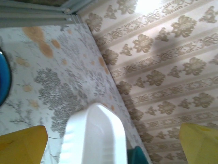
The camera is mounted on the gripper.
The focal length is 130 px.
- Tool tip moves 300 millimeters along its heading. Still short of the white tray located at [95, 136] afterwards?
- nope
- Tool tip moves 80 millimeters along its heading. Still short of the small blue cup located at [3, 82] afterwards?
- nope
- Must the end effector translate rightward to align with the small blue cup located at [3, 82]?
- nope
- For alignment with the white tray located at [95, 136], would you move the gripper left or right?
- To reach the white tray located at [95, 136], the hand has to go left.
